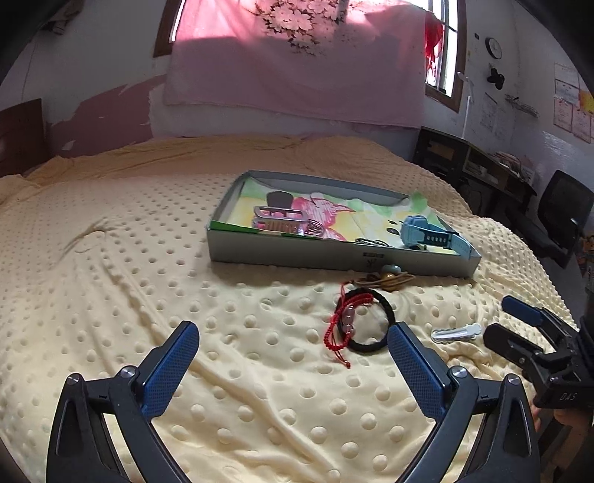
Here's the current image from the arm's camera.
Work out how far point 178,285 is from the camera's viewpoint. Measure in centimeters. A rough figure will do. 18 centimeters.
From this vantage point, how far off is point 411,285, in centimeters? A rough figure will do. 21 centimeters.
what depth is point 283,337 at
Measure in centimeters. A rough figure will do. 16 centimeters.
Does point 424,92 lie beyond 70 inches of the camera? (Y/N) N.
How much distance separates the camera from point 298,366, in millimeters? 140 millimeters.
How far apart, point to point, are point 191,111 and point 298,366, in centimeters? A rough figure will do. 117 centimeters.
